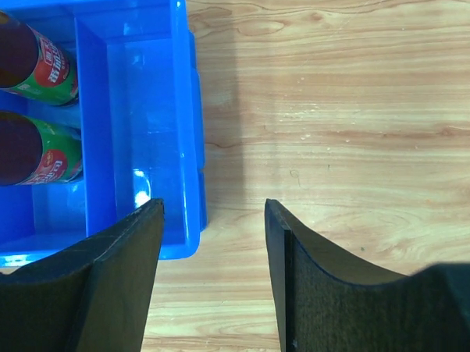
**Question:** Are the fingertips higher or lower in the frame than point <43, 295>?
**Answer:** higher

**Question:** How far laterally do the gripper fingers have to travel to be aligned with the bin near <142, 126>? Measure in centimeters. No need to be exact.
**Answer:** left: 7

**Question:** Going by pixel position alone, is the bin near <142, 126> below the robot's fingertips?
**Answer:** no

